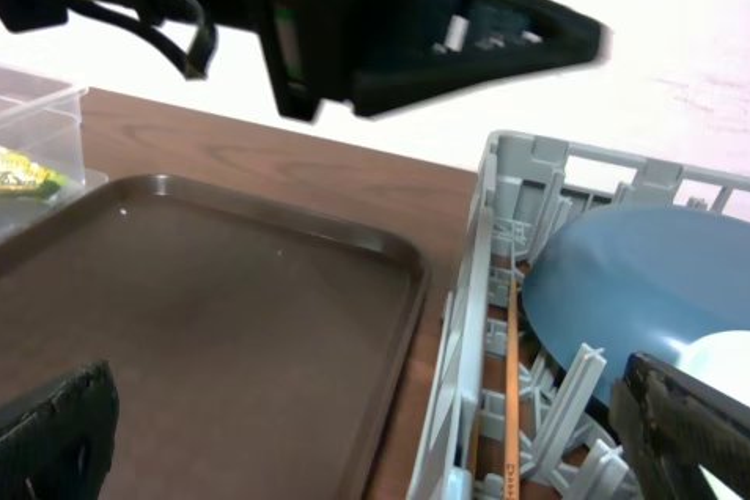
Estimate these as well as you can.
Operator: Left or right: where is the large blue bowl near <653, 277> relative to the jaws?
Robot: right
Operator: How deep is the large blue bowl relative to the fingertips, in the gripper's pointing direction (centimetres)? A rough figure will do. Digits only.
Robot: 16
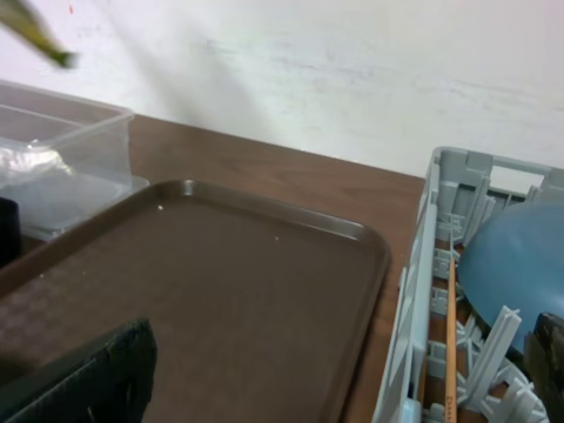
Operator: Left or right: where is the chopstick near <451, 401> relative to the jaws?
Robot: right
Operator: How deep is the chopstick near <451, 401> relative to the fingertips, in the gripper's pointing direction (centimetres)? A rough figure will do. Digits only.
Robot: 10
